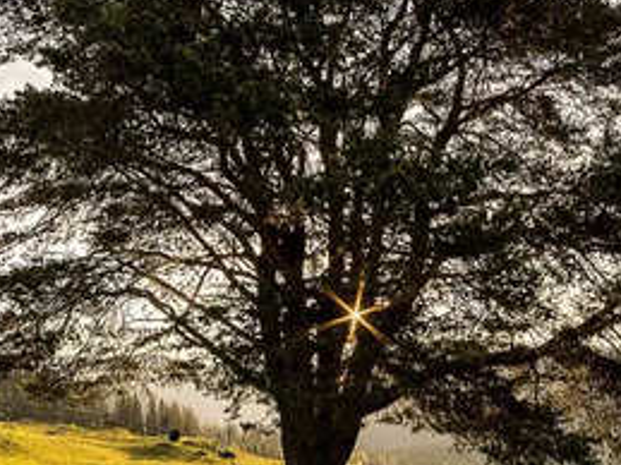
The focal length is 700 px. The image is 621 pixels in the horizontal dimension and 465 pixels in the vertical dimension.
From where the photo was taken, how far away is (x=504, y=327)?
11.6 metres

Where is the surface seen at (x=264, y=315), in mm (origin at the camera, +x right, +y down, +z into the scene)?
(-787, 1463, 12482)

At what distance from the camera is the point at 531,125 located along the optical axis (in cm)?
1509

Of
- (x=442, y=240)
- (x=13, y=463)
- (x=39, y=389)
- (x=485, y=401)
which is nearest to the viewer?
(x=442, y=240)

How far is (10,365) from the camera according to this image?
13879mm

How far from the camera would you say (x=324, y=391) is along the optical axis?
12731 mm

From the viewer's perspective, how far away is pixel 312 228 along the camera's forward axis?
1354cm

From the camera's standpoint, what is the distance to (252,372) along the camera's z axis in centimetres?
1286

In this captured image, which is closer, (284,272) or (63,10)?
(63,10)

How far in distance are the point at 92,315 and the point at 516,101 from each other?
32.3 feet

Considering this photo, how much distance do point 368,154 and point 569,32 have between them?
559cm

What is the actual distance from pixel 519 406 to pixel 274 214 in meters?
5.45

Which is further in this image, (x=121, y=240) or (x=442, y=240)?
(x=121, y=240)

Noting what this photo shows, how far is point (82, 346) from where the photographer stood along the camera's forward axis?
47.2 feet

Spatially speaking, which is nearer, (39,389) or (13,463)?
(39,389)

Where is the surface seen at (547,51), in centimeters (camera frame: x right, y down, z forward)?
(471, -359, 1345)

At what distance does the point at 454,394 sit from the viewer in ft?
40.4

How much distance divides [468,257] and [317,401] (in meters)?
3.94

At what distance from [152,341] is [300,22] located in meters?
7.16

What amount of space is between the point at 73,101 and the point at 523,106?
9137mm

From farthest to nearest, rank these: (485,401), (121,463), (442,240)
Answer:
(121,463) → (485,401) → (442,240)

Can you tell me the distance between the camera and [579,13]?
12.7 m

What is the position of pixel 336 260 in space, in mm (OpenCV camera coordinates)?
(500, 486, 12548)
